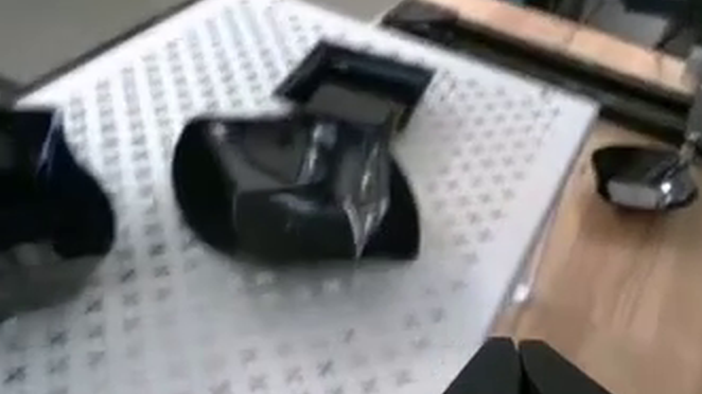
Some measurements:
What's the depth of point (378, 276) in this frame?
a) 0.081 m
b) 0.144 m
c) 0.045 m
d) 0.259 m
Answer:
d
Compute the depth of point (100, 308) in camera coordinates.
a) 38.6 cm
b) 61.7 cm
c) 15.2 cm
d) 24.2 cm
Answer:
d
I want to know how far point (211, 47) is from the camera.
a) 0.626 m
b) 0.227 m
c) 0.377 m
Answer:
c
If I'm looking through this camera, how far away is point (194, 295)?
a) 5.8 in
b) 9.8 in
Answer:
b
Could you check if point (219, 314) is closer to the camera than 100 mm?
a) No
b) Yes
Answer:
a
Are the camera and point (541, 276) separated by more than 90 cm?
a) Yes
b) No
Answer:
b
